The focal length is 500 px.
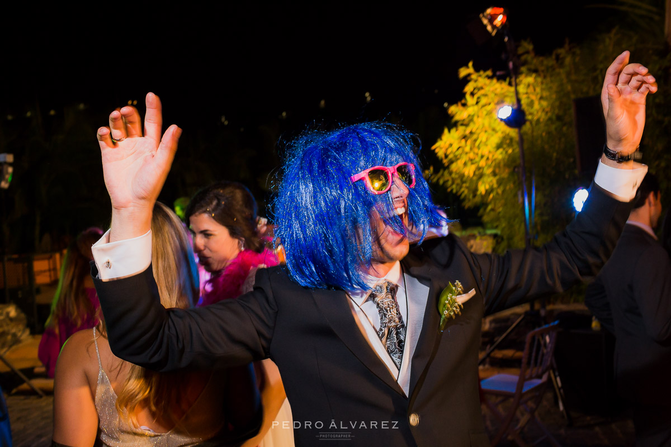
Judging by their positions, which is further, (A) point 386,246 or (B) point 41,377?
(B) point 41,377

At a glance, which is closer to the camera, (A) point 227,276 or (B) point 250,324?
(B) point 250,324

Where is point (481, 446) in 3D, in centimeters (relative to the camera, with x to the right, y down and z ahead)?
(39, 60, 136)

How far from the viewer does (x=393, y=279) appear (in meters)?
1.50

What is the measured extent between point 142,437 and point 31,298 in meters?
10.2

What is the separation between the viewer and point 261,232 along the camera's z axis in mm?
3338

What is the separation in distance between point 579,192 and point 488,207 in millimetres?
4322

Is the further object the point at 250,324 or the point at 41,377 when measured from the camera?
the point at 41,377

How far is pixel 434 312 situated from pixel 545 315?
479 cm

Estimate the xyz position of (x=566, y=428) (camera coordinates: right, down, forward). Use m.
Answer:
(2.05, 1.82, 4.46)

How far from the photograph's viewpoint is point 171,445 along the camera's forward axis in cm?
171

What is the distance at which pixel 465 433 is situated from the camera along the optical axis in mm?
1337

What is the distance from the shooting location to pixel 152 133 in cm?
121

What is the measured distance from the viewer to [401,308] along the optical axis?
148cm

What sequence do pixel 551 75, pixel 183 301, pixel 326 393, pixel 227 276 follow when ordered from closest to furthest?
pixel 326 393
pixel 183 301
pixel 227 276
pixel 551 75

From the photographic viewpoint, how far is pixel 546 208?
823 cm

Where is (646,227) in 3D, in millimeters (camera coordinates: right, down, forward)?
(1639, 19, 2650)

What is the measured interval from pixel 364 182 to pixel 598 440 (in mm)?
3974

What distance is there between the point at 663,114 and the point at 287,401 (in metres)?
5.59

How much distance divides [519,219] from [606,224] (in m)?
7.36

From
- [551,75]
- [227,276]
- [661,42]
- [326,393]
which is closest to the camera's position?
[326,393]

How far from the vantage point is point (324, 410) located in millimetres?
1342

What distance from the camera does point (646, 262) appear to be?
246cm
